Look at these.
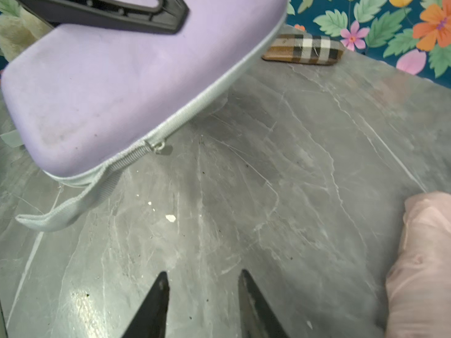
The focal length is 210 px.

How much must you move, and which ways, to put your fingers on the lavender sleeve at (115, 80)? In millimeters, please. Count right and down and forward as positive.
[-45, -76, 56]
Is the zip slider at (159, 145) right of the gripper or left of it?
left
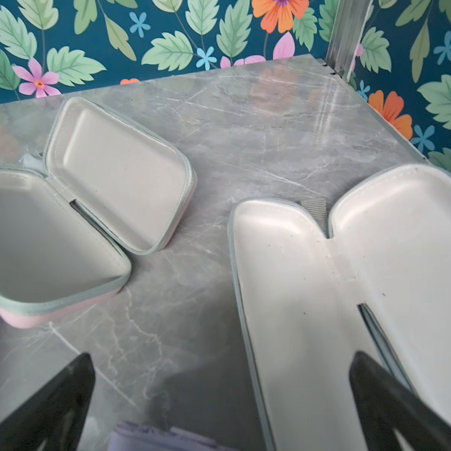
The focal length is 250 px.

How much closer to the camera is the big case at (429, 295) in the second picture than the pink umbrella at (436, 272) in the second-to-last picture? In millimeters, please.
33
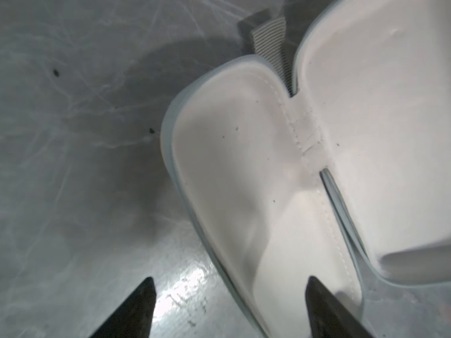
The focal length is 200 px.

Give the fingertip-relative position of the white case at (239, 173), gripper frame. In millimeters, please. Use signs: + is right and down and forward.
[7, -35, 44]
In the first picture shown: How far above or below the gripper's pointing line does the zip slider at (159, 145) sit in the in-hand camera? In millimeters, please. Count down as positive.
-43
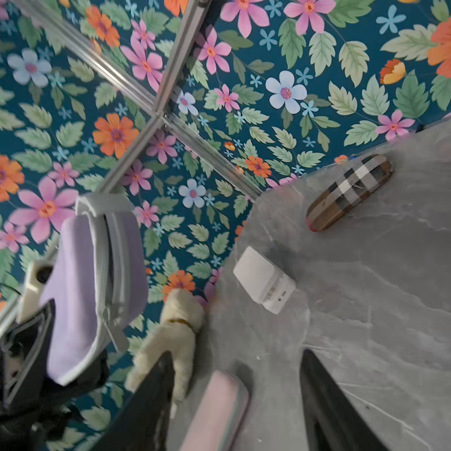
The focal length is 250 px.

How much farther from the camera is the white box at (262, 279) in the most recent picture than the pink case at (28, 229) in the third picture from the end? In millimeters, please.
252
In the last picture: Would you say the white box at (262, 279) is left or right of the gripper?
right
